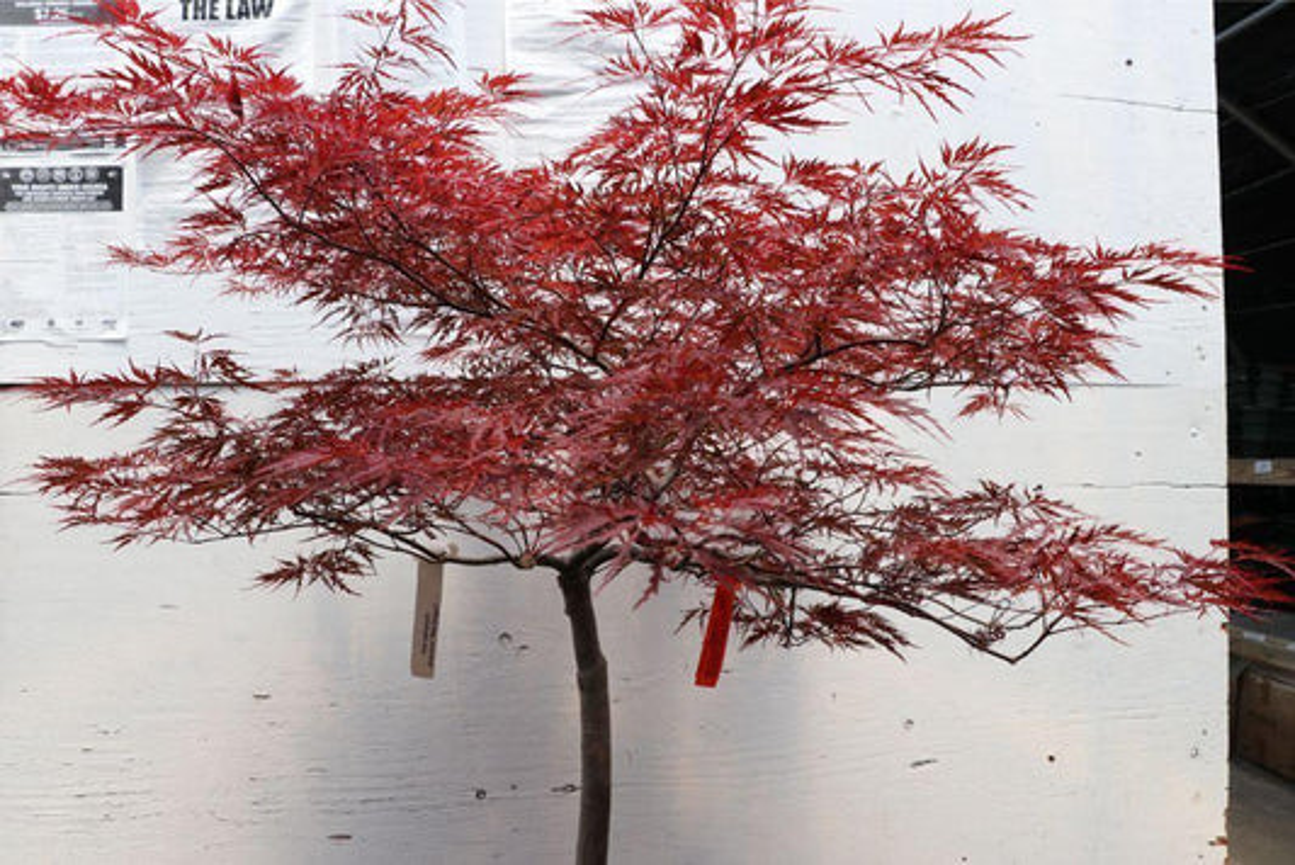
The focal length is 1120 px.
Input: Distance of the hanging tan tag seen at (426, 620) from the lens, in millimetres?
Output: 1180 millimetres
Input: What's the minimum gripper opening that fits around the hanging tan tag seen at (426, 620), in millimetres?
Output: 26 millimetres
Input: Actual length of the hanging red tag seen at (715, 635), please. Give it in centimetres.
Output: 10.3 centimetres
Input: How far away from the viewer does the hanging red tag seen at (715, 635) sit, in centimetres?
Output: 107.0 centimetres
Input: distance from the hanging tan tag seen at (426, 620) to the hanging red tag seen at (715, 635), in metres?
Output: 0.319 metres
